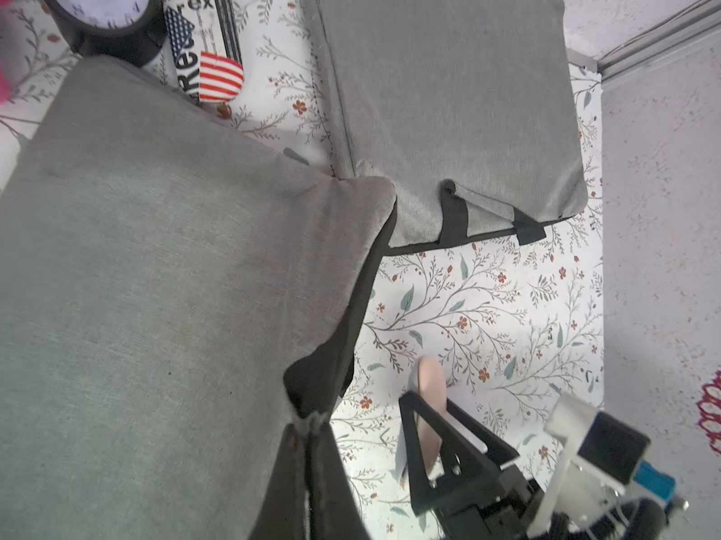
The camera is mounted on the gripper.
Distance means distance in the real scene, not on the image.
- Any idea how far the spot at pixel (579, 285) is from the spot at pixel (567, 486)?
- 35.1 centimetres
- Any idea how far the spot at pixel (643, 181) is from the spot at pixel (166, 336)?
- 75.4 centimetres
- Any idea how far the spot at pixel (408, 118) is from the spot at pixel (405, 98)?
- 1.9 centimetres
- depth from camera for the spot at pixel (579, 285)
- 50.0 centimetres
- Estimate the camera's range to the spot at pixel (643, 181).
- 59.1 centimetres
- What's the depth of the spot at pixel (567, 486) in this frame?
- 22.2 centimetres
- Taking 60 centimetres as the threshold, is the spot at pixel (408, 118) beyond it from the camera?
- no
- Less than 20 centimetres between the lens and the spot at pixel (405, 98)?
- no
